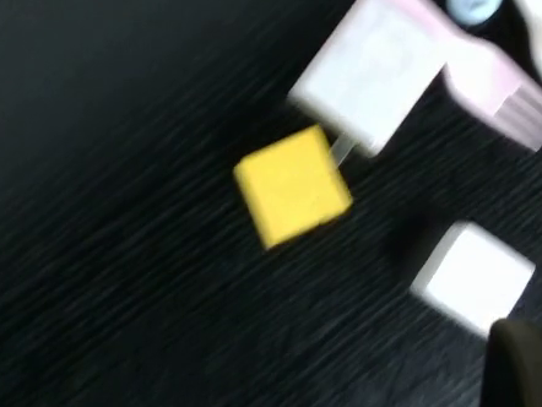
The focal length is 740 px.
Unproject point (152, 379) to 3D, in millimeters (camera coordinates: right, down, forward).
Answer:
(-52, 77, 326)

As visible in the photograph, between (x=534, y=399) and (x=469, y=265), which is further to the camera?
(x=469, y=265)

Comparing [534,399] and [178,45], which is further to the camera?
[178,45]

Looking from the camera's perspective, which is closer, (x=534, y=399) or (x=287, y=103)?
(x=534, y=399)

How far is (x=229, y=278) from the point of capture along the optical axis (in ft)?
1.073

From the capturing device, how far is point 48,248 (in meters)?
0.326

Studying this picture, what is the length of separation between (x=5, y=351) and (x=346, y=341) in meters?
0.149

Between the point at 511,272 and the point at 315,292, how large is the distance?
8.3 centimetres

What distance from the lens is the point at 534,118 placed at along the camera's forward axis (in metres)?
0.329

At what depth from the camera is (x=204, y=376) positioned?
326 mm

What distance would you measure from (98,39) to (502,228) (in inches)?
7.78

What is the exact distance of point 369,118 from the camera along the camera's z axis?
30.2 cm

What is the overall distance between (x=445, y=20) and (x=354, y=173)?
0.080 meters

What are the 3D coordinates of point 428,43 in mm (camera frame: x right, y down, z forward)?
(65, -66, 304)

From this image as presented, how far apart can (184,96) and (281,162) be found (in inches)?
2.21

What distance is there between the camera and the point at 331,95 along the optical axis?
0.303 meters

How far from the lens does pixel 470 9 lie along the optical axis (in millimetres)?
330

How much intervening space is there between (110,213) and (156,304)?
4.5cm

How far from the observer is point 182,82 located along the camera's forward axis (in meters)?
0.329

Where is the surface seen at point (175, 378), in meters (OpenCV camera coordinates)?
(-0.042, 0.077, 0.326)

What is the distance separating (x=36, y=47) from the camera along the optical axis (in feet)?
1.079
